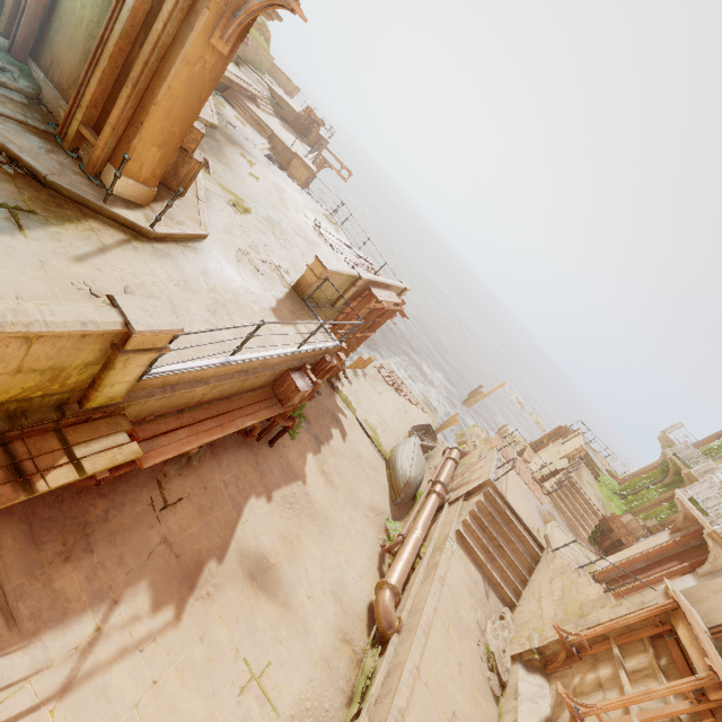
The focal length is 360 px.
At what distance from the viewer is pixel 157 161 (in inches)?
266

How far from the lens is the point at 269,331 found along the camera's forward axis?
792 centimetres

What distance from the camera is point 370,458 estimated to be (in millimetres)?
14875

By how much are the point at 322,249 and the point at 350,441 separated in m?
7.97

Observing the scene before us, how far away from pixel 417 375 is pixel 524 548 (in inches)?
967

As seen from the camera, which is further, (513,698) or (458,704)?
(513,698)

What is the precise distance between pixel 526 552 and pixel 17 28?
1881cm

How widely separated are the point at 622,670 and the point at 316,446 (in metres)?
9.17

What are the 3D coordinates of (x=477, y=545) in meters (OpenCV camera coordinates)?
(3.96, 6.25, 12.23)

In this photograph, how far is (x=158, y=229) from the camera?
700 cm

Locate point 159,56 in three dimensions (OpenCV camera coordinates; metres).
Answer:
(-3.18, -4.80, 5.70)

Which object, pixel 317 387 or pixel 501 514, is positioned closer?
pixel 317 387

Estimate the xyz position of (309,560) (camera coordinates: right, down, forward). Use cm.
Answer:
(-127, 492, 892)

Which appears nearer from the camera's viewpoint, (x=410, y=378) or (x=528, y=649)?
(x=528, y=649)

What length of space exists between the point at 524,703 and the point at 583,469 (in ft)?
63.8

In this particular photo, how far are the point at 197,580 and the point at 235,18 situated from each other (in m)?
9.23

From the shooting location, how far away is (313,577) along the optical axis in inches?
341

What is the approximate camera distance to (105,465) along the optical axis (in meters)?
4.33

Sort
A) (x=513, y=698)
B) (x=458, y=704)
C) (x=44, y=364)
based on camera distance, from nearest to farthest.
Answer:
(x=44, y=364), (x=458, y=704), (x=513, y=698)

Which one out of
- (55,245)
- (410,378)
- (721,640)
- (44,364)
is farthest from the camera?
(410,378)

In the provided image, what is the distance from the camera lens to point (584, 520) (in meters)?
18.0

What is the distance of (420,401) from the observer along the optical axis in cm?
3169

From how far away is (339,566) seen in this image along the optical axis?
9.65 metres
